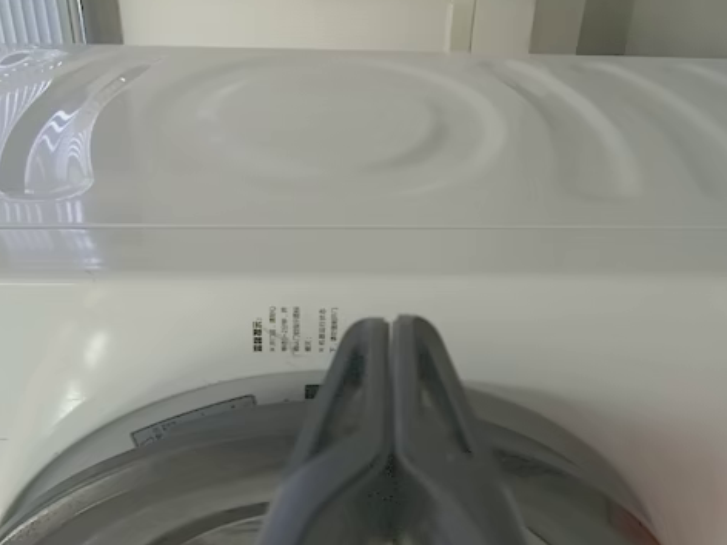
Prompt: Does the camera see the point at (670,265) from a shorter distance than the point at (427,73)? Answer yes or no.
Response: Yes

Prompt: At what distance from the camera does the point at (358,260) appear in millimeters?
Response: 383 millimetres

Prompt: Looking at this photo, what's the depth of the point at (373,297) in millimeters?
Response: 378 millimetres

Prompt: What's the camera-distance offset of the point at (464,182) beyond the point at (65,265) in millimeters?
Response: 67 millimetres

Prompt: Compute the depth of the point at (167,245) in camera coordinates. (in millimeters)
Response: 395 millimetres

Prompt: What's the as-the-crow-flies distance from the point at (427,73) to the point at (464,182) in millimeters?
Response: 181 millimetres

